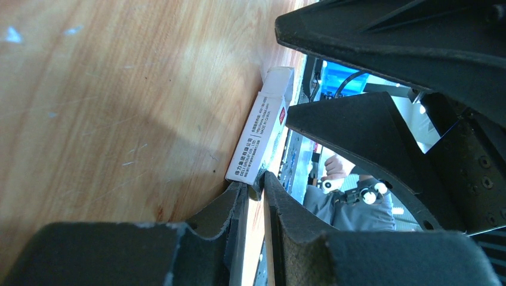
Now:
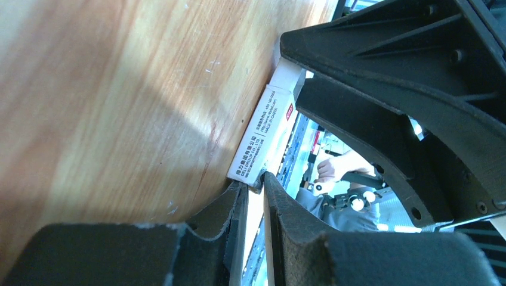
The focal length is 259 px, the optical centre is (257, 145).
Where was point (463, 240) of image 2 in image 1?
on the gripper
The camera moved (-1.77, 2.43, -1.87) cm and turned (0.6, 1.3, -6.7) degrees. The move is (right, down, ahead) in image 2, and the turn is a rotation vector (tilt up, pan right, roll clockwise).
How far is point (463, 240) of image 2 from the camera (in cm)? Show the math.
Same point in image 1: it moves with the camera, so can't triangulate
Depth by eye ≈ 3.4 cm
